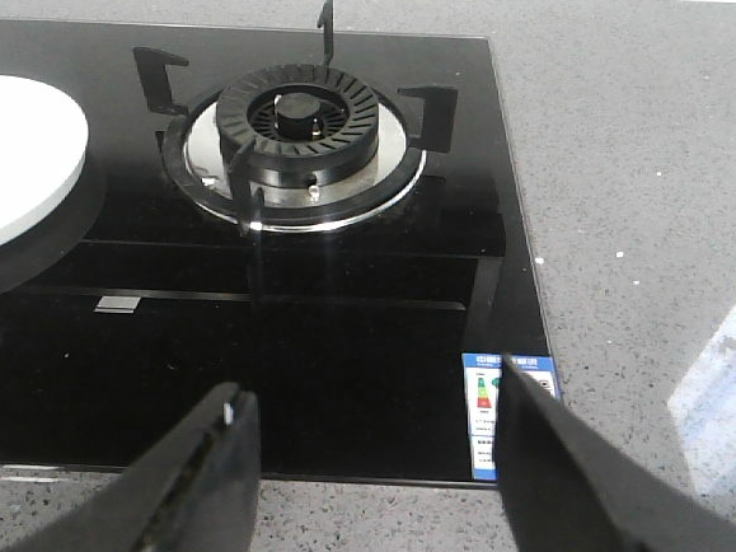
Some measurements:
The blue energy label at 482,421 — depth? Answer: ~29.9 cm
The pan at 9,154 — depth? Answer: ~41.9 cm
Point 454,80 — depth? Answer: ~50.0 cm
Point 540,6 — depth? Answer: ~59.7 cm
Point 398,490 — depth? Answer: ~28.2 cm
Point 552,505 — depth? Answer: ~8.7 cm
